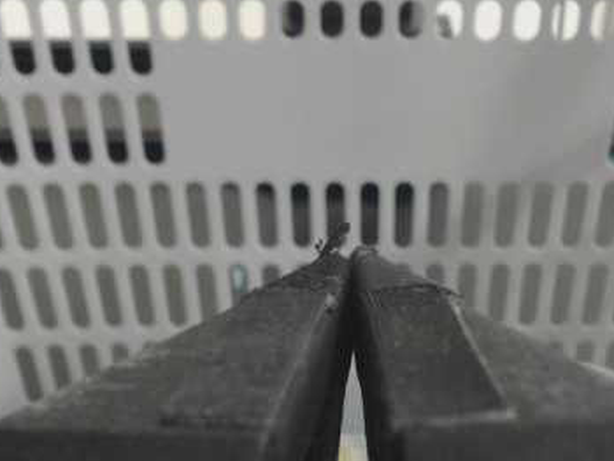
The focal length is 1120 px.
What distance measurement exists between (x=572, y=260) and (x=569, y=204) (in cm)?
2.7

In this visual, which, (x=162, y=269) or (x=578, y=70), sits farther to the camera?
(x=162, y=269)

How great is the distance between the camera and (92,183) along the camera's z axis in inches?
19.67

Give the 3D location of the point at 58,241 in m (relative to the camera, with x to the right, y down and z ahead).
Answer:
(-0.115, 0.005, 0.525)

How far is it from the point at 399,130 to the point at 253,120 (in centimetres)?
6.3

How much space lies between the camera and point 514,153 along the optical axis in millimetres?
492

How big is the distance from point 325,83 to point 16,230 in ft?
0.53

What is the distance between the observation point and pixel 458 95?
0.47 metres

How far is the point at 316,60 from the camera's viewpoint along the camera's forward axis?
46.0 cm

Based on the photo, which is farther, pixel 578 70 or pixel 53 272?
pixel 53 272

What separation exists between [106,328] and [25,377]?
2.06 inches

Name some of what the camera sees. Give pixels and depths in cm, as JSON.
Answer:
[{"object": "basket", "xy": [535, 167], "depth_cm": 49.8}]

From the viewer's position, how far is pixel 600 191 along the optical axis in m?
0.50

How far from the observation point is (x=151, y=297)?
528 millimetres

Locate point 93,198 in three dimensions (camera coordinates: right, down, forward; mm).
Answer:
(-97, -14, 518)

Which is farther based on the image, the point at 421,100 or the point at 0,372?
the point at 0,372

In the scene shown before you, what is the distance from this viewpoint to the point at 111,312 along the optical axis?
0.54m

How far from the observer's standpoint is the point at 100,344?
0.54 meters
